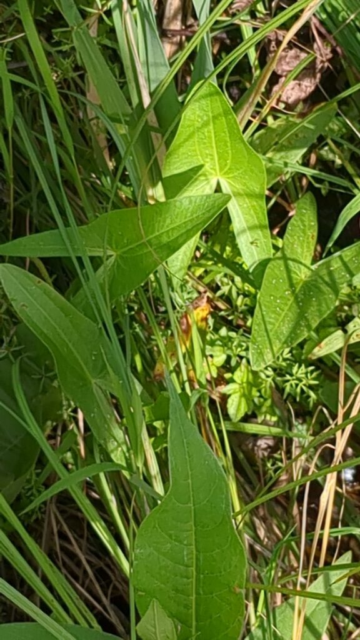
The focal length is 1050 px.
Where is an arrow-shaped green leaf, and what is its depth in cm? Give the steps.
Pixel: (220, 168)
Edge pixels: (190, 98), (264, 259)
Size in pixels = √((264 − 190)² + (259 − 98)²) = 177 px
Physical size ≈ 14.3 cm
Distance from the camera = focal length × physical size / size in pixels = 1050 × 14.3 / 177 = 84.8 cm
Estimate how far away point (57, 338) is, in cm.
78.6
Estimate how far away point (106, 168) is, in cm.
89.5
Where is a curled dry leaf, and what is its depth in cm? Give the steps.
Pixel: (291, 63)
Edge pixels: (289, 107), (317, 35)
Size in pixels = √((317 − 289)² + (107 − 35)²) = 77 px
Physical size ≈ 6.9 cm
Distance from the camera = focal length × physical size / size in pixels = 1050 × 6.9 / 77 = 94.1 cm
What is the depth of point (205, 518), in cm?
71.4
